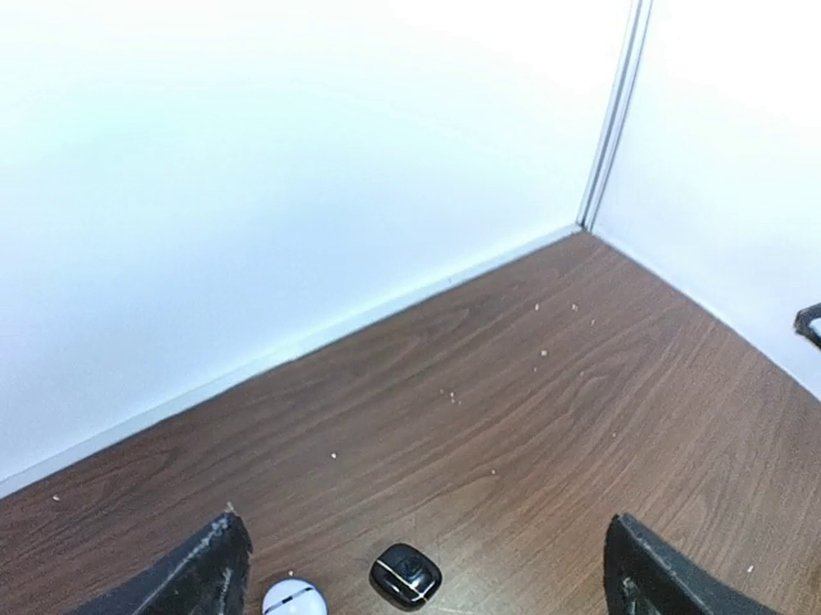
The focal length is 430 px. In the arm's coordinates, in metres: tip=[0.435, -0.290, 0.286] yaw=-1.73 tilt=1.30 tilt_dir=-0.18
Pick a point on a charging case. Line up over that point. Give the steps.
Charging case: pixel (291, 596)
Where the gripper would land: below the picture
Error right in the picture ≈ -0.085 m
Error up in the picture ≈ 0.039 m
Picture right, in the arm's axes = (cos(yaw), sin(yaw)) = (cos(-1.73), sin(-1.73)) = (-0.159, -0.987)
Picture up, in the arm's axes = (-sin(yaw), cos(yaw)) = (0.987, -0.159)
Move = error right * picture right + error up * picture up = -0.085 * (-0.159, -0.987) + 0.039 * (0.987, -0.159) = (0.052, 0.078) m
Target = tip + move = (0.435, -0.290) + (0.052, 0.078) = (0.487, -0.212) m
Distance to move = sqrt(0.052^2 + 0.078^2) = 0.094 m
Already lined up (within 0.02 m)? 0.094 >= 0.02, so no
